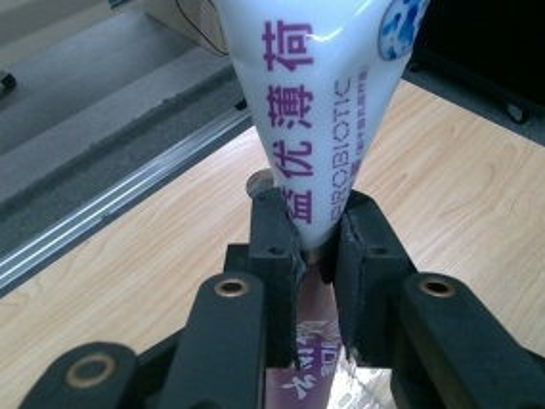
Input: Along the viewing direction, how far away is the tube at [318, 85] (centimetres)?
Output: 6.2
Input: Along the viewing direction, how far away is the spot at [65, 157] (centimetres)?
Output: 135.9
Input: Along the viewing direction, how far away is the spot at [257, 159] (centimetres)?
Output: 48.3
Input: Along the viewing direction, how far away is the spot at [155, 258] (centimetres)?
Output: 40.9
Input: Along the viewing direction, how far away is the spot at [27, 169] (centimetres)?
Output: 133.7
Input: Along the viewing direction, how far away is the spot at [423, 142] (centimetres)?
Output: 48.5
